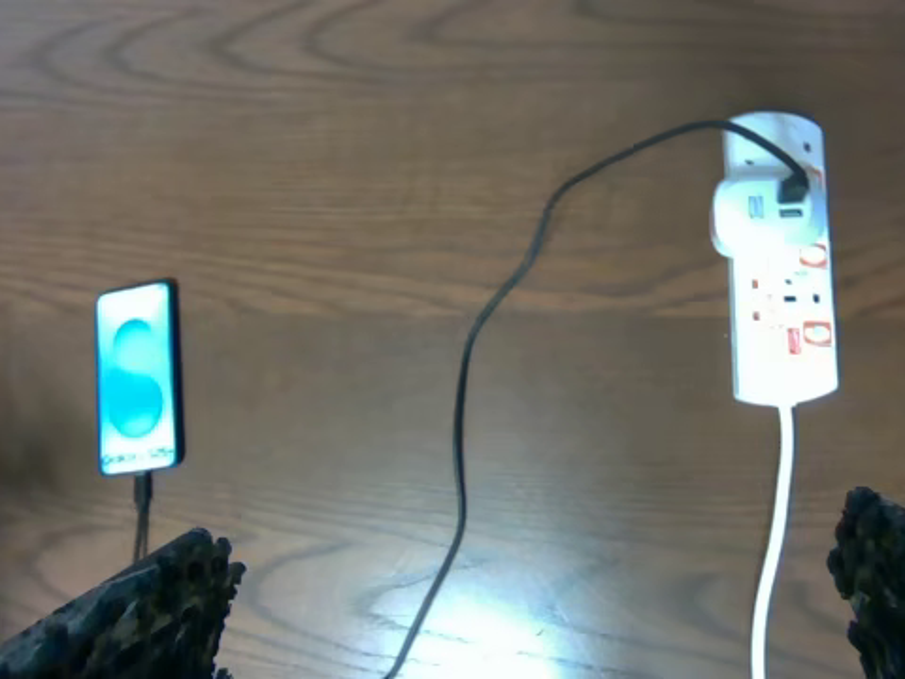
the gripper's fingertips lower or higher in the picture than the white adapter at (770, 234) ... lower
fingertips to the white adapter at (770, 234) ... 35.6 centimetres
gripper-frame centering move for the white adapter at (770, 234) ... 16.7 centimetres right and 3.2 centimetres down
